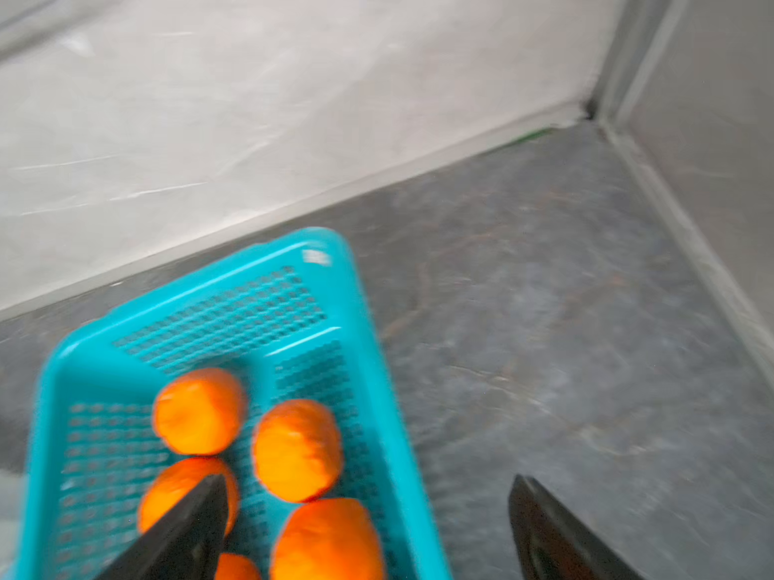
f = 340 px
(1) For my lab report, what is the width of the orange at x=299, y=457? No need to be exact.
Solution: About 6 cm.
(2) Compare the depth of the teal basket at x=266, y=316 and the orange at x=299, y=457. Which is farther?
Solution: The teal basket is farther.
